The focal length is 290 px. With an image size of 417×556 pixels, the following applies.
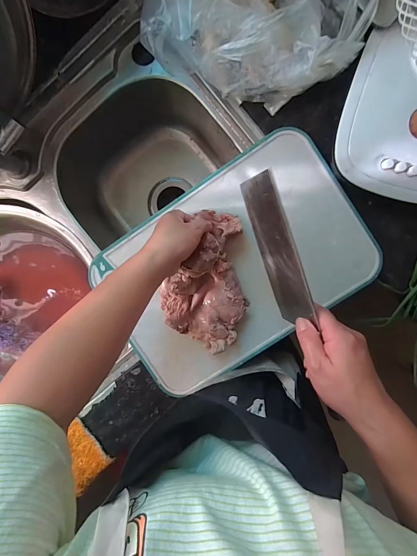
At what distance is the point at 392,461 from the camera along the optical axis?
0.273 meters

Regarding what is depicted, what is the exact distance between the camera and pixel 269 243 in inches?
13.52

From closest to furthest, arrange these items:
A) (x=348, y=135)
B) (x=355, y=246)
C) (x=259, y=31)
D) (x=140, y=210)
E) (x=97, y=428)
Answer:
(x=259, y=31)
(x=348, y=135)
(x=355, y=246)
(x=97, y=428)
(x=140, y=210)

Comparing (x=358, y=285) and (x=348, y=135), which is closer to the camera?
(x=348, y=135)

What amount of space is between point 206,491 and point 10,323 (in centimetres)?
52.3

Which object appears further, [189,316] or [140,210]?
[140,210]

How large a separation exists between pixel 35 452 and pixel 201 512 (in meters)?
0.135

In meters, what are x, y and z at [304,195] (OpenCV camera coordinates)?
(0.146, -0.125, 0.437)

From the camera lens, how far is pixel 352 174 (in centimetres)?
40.3

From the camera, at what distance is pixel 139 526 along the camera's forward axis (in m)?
0.190

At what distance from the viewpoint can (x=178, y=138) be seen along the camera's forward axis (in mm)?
611

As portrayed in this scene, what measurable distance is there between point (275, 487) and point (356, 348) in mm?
148

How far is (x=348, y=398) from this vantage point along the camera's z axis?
0.278 meters

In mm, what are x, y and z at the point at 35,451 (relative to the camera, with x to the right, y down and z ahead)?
(-135, 136, 224)

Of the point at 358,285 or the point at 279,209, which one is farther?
the point at 358,285

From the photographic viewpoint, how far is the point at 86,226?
1.988 ft

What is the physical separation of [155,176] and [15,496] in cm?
58.0

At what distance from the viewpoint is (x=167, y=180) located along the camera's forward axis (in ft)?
2.081

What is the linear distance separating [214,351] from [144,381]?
0.456 ft

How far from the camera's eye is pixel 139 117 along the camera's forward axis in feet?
1.931

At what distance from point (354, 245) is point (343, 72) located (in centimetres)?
24.0

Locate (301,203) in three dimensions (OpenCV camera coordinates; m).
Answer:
(0.143, -0.114, 0.439)

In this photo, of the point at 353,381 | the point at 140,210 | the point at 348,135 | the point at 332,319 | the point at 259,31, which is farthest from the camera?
the point at 140,210
